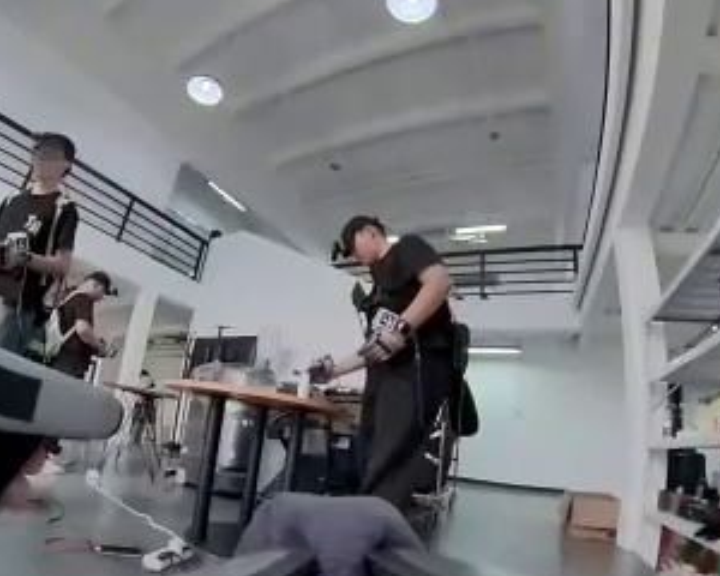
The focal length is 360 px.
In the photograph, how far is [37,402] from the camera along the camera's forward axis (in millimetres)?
108

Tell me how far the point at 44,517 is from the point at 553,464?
597.9 centimetres

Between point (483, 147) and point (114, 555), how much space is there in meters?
7.08

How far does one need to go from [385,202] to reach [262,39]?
4.03 meters

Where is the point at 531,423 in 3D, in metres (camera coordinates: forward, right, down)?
(5.125, 2.740, 2.029)

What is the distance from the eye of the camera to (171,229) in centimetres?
572.7

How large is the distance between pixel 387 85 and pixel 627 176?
171.31 inches

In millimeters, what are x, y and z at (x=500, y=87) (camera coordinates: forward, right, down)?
(5238, 2113, -3104)

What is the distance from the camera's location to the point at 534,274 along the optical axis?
5374mm

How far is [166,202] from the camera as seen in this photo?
5.73 metres

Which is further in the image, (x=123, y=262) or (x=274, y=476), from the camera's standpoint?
(x=123, y=262)

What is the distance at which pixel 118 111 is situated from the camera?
5064 mm

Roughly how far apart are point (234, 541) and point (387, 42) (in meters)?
6.02

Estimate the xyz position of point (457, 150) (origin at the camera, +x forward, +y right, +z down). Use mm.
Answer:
(6456, 1728, -2504)

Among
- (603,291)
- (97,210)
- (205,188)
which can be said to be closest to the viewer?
(603,291)

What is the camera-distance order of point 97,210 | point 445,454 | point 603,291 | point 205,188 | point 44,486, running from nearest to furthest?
point 44,486, point 445,454, point 603,291, point 97,210, point 205,188

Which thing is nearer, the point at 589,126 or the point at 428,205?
the point at 589,126

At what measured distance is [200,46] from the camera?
5.11 m

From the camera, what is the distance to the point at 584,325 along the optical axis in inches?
176.45

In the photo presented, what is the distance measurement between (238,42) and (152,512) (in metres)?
6.16

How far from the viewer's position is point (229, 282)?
5425mm

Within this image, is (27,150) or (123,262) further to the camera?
(123,262)

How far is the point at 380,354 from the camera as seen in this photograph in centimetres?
131.3
